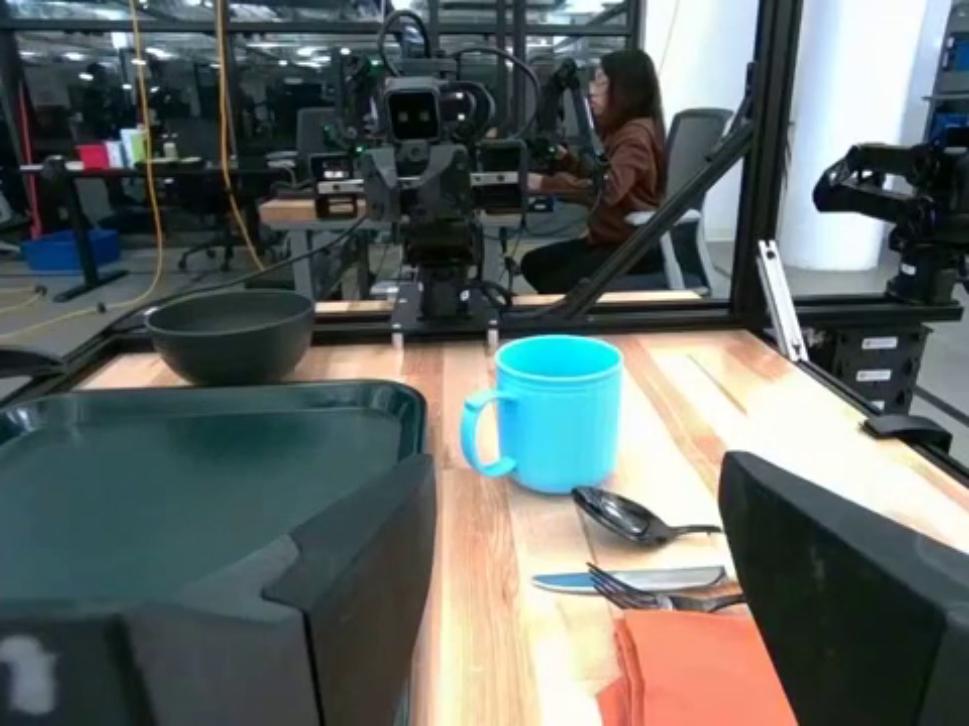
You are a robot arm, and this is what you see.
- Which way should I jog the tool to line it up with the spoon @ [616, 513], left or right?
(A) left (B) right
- B
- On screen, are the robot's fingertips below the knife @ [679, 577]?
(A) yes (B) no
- B
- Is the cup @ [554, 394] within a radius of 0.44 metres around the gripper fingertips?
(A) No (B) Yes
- B
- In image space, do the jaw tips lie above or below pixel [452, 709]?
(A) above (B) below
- A
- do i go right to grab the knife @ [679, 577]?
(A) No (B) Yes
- B
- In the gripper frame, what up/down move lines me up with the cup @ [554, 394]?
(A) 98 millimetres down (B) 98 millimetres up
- A
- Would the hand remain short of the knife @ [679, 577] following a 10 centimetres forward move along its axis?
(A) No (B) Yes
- B
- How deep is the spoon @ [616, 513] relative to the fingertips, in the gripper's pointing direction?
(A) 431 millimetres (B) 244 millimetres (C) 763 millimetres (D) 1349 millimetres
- B
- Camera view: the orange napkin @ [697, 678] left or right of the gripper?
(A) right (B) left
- A
